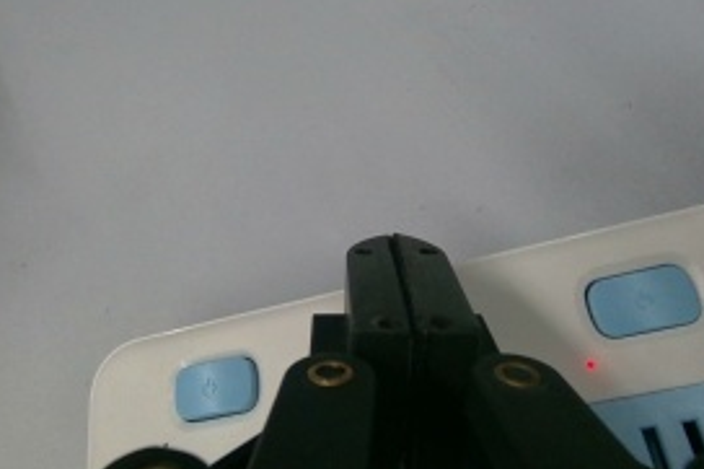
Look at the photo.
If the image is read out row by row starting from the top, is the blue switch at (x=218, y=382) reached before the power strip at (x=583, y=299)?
no

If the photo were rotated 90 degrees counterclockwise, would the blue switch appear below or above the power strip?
below

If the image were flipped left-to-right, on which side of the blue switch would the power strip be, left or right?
left

